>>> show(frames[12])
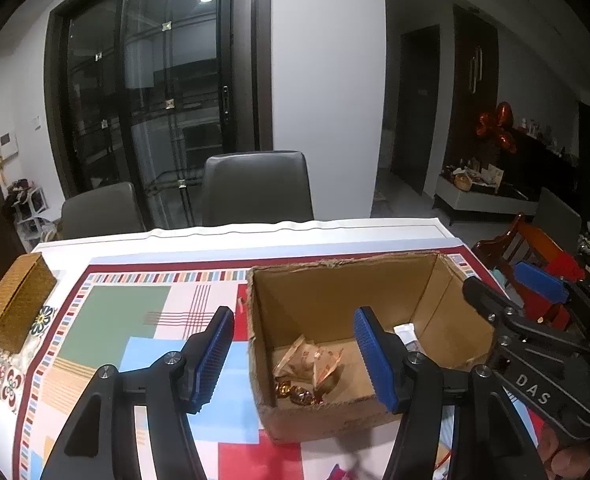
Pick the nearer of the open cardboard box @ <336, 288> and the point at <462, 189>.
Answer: The open cardboard box @ <336, 288>
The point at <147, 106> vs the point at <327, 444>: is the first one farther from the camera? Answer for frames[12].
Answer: Yep
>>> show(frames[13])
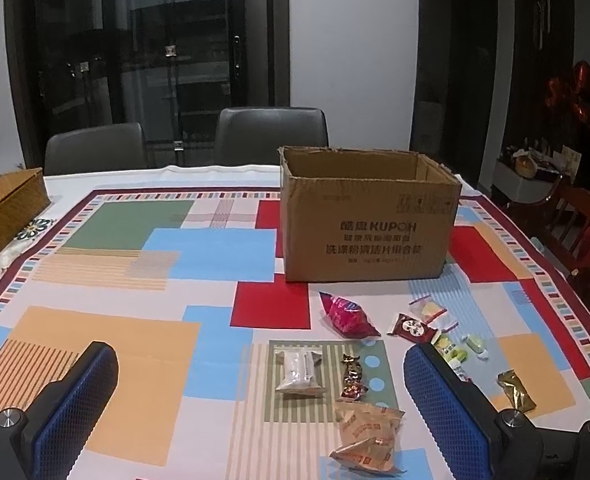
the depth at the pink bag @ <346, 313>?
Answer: Around 15.2 inches
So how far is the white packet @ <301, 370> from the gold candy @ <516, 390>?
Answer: Around 9.8 inches
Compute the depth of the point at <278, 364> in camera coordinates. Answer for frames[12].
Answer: Around 10.5 inches
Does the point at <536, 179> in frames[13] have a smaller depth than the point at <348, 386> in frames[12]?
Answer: Nope
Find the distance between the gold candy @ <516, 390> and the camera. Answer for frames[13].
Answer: Around 12.1 inches
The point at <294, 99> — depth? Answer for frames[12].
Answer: Around 42.7 inches
